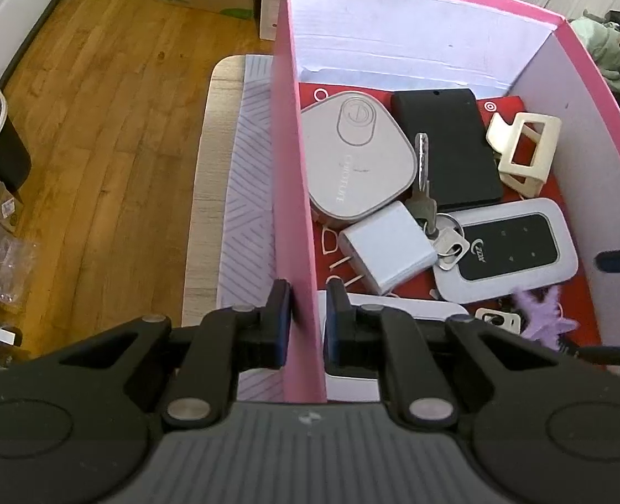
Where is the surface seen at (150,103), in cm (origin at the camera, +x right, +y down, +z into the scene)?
(-46.8, -42.3, 108.7)

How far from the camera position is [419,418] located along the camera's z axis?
0.06 meters

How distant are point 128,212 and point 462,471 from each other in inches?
41.22

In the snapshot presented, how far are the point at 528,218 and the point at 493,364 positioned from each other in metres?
0.20

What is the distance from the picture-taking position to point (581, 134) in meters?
0.23

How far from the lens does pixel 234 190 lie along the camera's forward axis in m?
0.26

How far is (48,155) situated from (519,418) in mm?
1252

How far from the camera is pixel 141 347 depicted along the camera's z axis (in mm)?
77

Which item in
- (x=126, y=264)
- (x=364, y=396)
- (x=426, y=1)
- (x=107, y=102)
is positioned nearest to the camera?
(x=364, y=396)

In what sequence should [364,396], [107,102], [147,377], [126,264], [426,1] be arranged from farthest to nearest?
[107,102]
[126,264]
[426,1]
[364,396]
[147,377]

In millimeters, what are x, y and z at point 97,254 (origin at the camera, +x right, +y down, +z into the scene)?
(-524, 20, 927)

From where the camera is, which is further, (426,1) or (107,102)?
(107,102)

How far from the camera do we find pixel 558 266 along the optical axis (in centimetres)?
22.6

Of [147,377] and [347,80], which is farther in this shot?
[347,80]

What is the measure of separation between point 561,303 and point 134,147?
1.08 metres

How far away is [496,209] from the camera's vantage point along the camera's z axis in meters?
0.24

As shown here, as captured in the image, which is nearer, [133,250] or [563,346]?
[563,346]

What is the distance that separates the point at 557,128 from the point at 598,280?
108 mm

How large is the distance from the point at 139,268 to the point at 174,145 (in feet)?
1.16

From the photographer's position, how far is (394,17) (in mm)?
230

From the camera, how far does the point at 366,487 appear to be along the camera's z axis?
0.05 metres

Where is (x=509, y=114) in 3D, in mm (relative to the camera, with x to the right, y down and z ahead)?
(157, -103, 283)

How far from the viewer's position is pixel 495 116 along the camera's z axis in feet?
0.83
